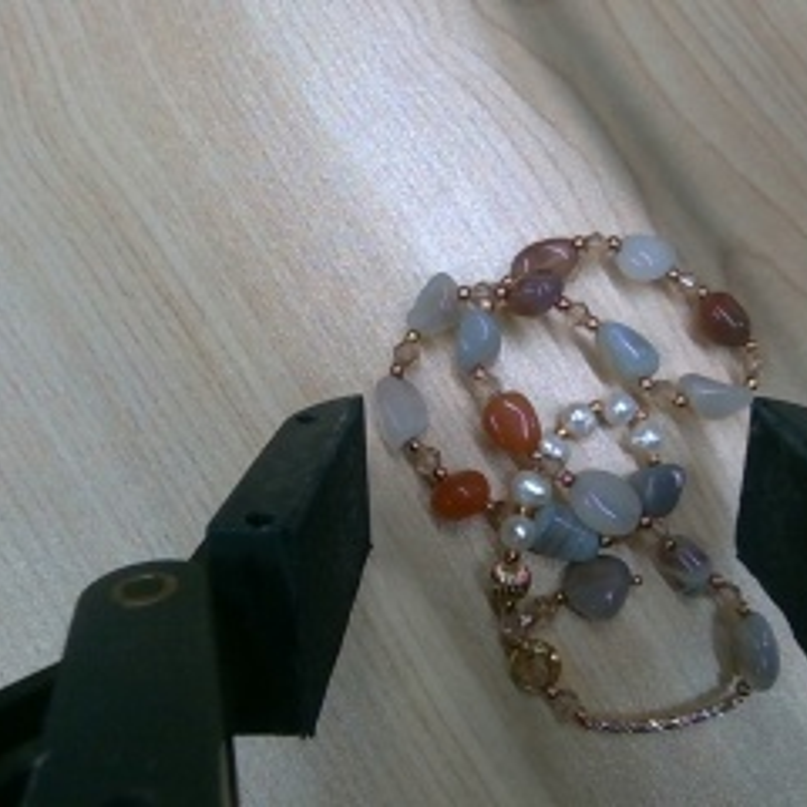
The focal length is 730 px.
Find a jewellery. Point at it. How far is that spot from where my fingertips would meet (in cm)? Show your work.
Where the fingertips would meet: pixel (550, 445), depth ≈ 11.2 cm
Jewellery: pixel (610, 512), depth ≈ 11.0 cm
Ahead = object depth - fingertip depth = 11.0 - 11.2 = -0.2 cm
Right of the fingertips ≈ 0.9 cm
Down from the fingertips ≈ 1.0 cm
Total distance = √(ahead² + right² + down²) = √((-0.2)² + 0.9² + 1.0²) = 1.4 cm
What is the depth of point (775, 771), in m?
0.112
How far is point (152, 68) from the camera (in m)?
0.120
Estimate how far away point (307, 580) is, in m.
0.071
